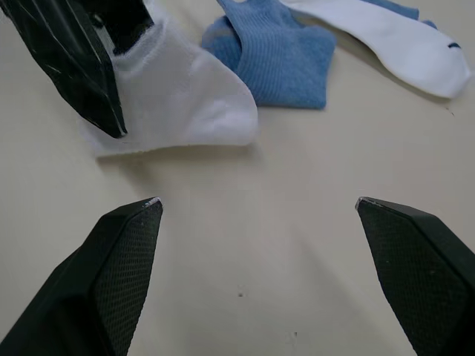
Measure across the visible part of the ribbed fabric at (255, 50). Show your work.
Physical span ≈ 10.3 cm
Opposite edges: (202, 42), (329, 62)
Span in the image = √((329 − 202)² + (62 − 42)²) = 129 px
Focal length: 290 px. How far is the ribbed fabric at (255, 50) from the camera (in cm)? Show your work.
Depth = focal length × physical span / span in the image = 290 × 10.3 / 129 = 23.2 cm
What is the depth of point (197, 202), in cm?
16.7
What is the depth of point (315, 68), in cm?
22.7
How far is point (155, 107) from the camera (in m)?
0.14
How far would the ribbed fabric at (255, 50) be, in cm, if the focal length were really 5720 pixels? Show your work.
Depth = focal length × physical span / span in the image = 5720 × 10.3 / 129 = 456.7 cm
